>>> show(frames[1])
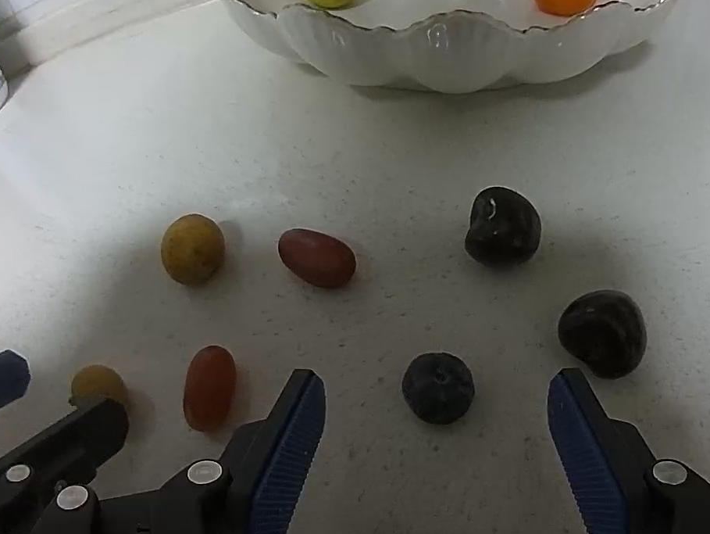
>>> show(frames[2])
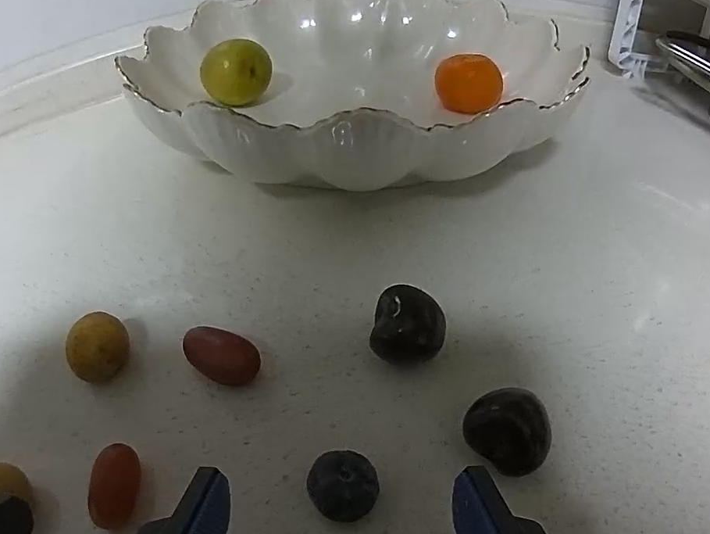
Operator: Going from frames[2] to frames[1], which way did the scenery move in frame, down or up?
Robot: up
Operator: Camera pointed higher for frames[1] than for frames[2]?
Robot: no
